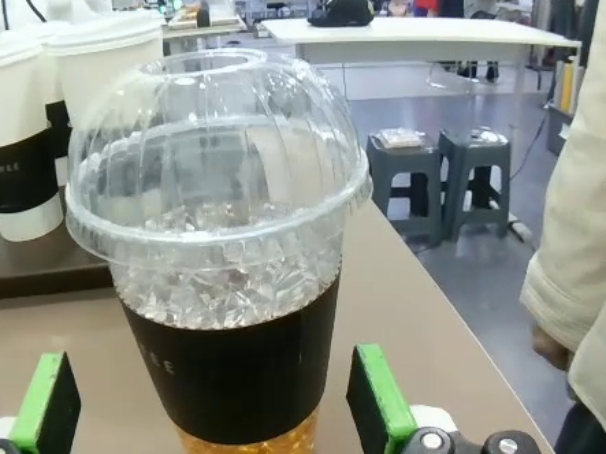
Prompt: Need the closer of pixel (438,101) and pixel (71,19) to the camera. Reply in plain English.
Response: Pixel (71,19) is the nearer one.

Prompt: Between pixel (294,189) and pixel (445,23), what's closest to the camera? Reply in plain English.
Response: Pixel (294,189).

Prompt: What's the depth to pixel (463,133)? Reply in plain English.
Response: Looks like 207 cm.

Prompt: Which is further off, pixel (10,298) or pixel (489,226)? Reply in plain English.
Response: Pixel (489,226), I'd say.

